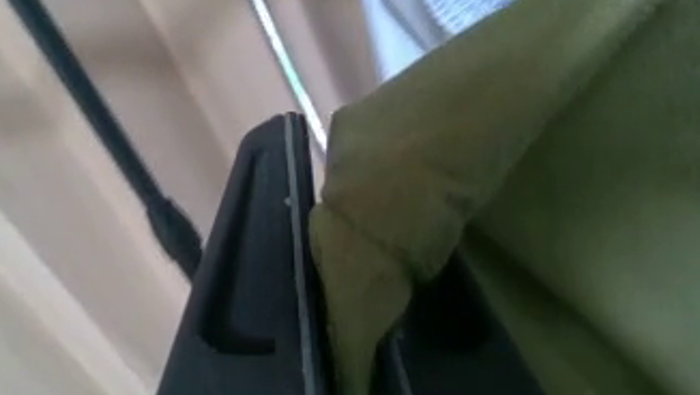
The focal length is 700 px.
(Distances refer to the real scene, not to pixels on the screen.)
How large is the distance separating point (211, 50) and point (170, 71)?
0.05m

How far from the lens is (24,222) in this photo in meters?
0.78

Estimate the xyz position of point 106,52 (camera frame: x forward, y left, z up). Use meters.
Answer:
(0.670, 0.243, 0.145)

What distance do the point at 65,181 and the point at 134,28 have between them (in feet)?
0.66

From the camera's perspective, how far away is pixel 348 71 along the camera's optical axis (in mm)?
775

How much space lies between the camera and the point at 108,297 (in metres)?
0.89

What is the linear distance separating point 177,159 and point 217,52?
0.15 m

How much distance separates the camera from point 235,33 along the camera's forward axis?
682mm

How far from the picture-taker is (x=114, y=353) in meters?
0.95

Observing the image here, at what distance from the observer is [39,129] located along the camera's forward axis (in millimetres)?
696

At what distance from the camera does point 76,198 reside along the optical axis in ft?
2.52

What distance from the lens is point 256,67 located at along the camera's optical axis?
716 mm

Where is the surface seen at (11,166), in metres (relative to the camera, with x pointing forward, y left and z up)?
(0.722, 0.367, 0.034)

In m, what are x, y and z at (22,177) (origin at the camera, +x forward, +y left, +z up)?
(0.735, 0.361, 0.023)

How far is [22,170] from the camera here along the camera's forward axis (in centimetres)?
72.9
